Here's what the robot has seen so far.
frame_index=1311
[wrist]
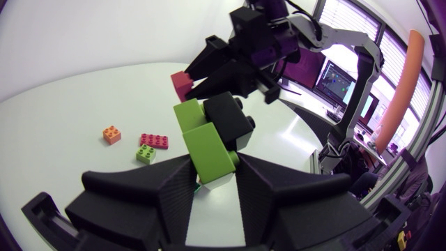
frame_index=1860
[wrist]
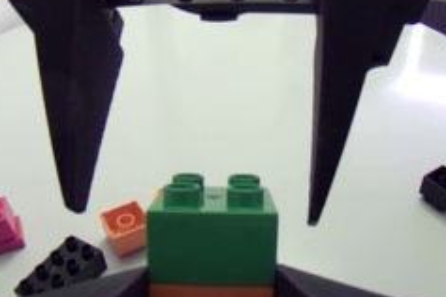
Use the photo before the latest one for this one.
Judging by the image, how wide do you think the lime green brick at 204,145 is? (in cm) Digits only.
2.0
